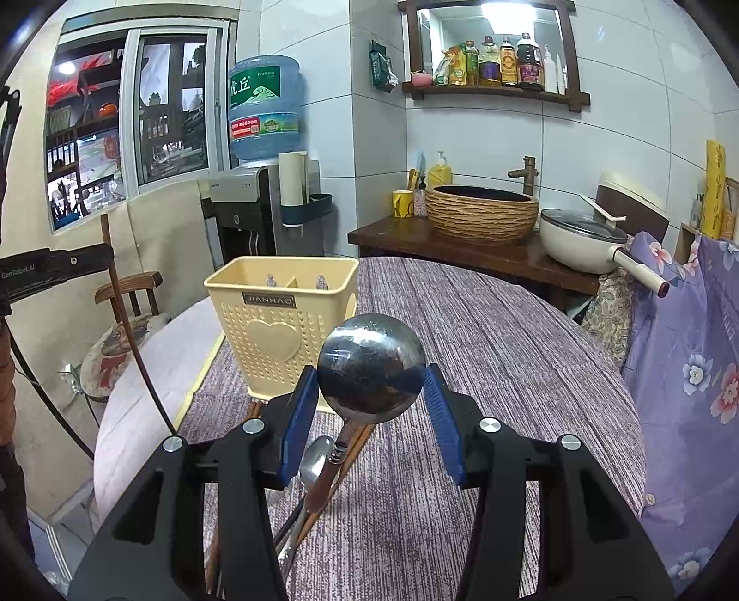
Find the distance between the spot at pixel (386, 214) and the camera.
About 1111 millimeters

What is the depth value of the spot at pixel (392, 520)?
About 183 millimeters

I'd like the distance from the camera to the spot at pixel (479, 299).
About 500 millimeters

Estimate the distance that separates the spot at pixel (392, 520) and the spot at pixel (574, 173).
About 1173 millimeters

